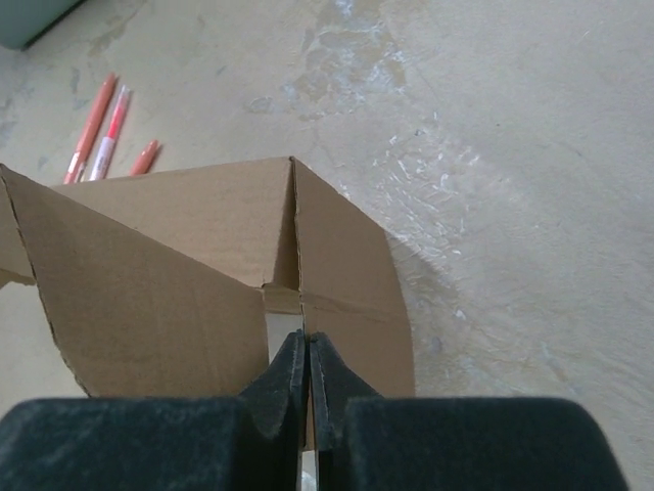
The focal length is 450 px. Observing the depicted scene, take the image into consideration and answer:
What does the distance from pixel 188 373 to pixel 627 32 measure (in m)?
0.242

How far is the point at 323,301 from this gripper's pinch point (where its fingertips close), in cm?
2.2

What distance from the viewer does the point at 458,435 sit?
0.033 meters

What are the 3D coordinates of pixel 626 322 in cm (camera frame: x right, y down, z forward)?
(11.9, 3.1, 17.8)

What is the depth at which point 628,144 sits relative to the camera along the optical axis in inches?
7.74

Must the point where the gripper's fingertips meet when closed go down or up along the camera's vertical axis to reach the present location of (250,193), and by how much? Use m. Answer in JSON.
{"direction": "up", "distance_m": 0.057}

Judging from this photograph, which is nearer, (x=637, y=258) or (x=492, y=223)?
(x=637, y=258)

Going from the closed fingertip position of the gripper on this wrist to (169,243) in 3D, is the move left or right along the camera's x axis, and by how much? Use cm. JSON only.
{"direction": "left", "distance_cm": 5.7}

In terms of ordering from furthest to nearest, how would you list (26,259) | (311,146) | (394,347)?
(311,146), (394,347), (26,259)

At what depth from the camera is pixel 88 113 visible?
0.428 metres

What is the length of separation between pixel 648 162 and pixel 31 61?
0.638m

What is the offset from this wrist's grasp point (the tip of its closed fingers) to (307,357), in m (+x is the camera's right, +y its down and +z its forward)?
(0.001, -0.008, -0.027)

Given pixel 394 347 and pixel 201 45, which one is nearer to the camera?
pixel 394 347

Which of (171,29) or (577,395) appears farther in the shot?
(171,29)

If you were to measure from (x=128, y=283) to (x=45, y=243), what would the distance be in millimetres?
21

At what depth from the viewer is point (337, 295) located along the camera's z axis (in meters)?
0.166

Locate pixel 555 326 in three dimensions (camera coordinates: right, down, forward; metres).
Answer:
(0.096, 0.034, 0.189)

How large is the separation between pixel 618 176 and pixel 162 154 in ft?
0.999

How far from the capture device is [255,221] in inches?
6.39

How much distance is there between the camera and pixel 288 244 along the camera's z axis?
0.159 m

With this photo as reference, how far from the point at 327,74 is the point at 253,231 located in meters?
0.171

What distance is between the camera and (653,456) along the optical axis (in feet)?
0.532

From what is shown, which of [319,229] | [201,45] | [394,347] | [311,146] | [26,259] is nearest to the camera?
[26,259]

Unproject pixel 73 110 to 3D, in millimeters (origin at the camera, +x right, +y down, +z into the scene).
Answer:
(-260, -137, 444)

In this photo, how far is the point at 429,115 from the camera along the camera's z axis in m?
0.247

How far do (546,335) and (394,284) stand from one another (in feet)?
0.227

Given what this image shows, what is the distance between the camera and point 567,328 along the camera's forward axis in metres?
0.187
